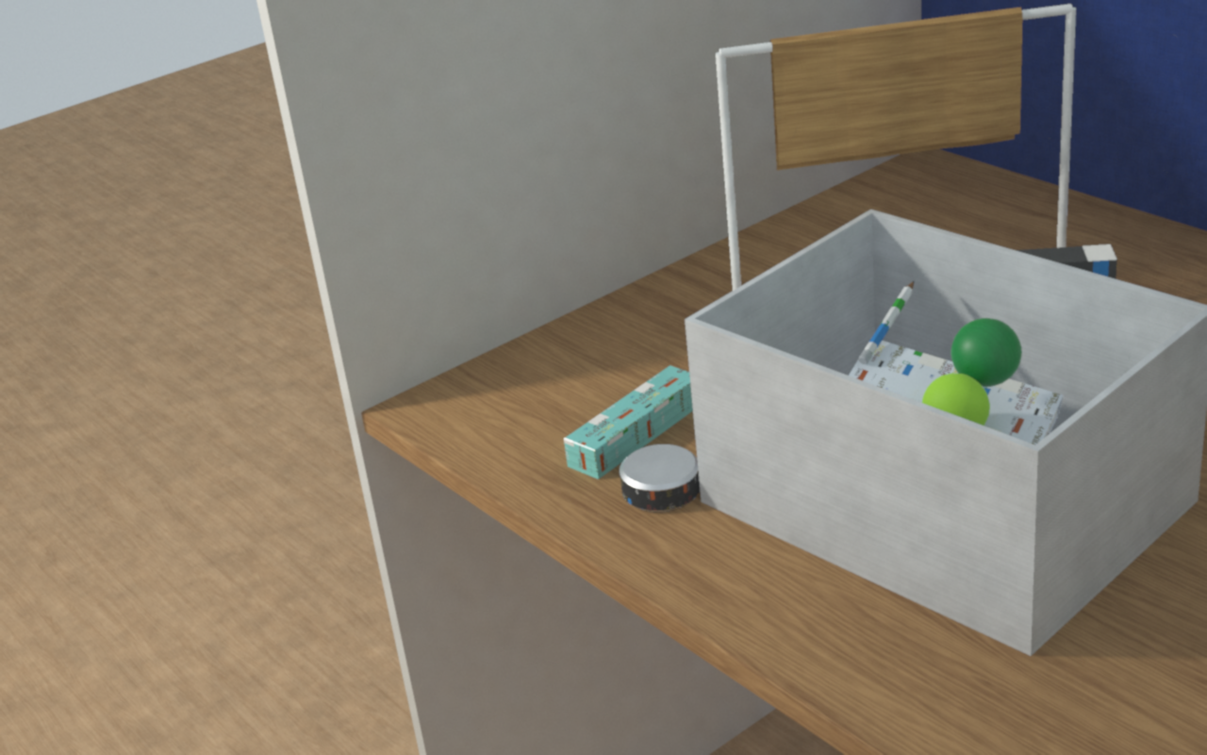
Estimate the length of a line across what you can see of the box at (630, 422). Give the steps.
True size ≈ 5.6 cm
Endpoints: (617, 403), (645, 444)
Size in pixels = √((645 − 617)² + (444 − 403)²) = 50 px
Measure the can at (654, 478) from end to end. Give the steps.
True size ≈ 8.2 cm
Endpoints: (620, 481), (698, 475)
Size in pixels = √((698 − 620)² + (481 − 475)²) = 78 px
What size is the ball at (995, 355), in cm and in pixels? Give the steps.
True size ≈ 6.5 cm
Endpoints: (956, 334), (1017, 367)
Size in pixels = √((1017 − 956)² + (367 − 334)²) = 69 px
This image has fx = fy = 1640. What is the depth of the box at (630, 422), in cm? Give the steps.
Depth = focal length × true size ÷ size in pixels = 1640 × 5.6 ÷ 50 = 183.7 cm
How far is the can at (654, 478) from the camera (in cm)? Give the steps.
Depth = focal length × true size ÷ size in pixels = 1640 × 8.2 ÷ 78 = 172.4 cm
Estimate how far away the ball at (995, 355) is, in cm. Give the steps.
Depth = focal length × true size ÷ size in pixels = 1640 × 6.5 ÷ 69 = 154.5 cm
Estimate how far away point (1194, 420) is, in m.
1.578
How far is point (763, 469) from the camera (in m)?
1.636
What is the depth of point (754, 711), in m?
2.699
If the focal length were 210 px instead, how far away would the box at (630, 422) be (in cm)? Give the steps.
Depth = focal length × true size ÷ size in pixels = 210 × 5.6 ÷ 50 = 23.5 cm
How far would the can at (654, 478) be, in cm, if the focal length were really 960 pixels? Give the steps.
Depth = focal length × true size ÷ size in pixels = 960 × 8.2 ÷ 78 = 100.9 cm
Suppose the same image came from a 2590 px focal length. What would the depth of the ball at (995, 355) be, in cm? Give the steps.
Depth = focal length × true size ÷ size in pixels = 2590 × 6.5 ÷ 69 = 244.0 cm
